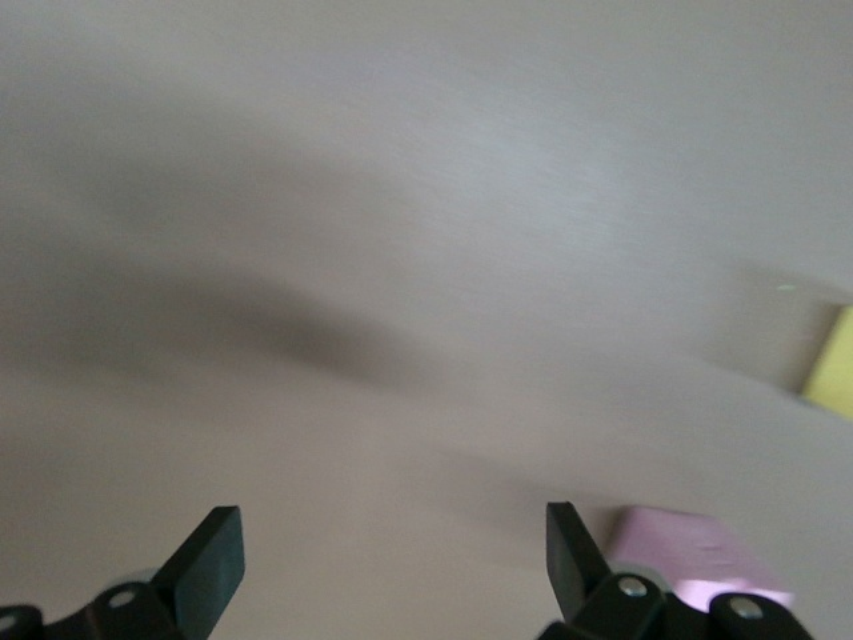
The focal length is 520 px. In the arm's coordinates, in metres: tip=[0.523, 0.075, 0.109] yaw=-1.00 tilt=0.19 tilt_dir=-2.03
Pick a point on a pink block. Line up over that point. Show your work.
Pink block: at (693, 562)
Going straight down, the gripper lands at: (385, 378)
Error right in the picture ≈ 0.164 m
Error up in the picture ≈ -0.103 m
Picture right, in the arm's axes = (cos(yaw), sin(yaw)) = (cos(-1.00), sin(-1.00)) = (0.540, -0.841)
Picture up, in the arm's axes = (-sin(yaw), cos(yaw)) = (0.841, 0.540)
Move = error right × picture right + error up × picture up = 0.164 × (0.540, -0.841) + (-0.103) × (0.841, 0.540) = (0.002, -0.194) m
New position = tip + move = (0.523, 0.075) + (0.002, -0.194) = (0.525, -0.119) m
Distance to move = √(0.002² + (-0.194)²) = 0.194 m
Lined up already (within 0.02 m)? 0.194 ≥ 0.02, so no
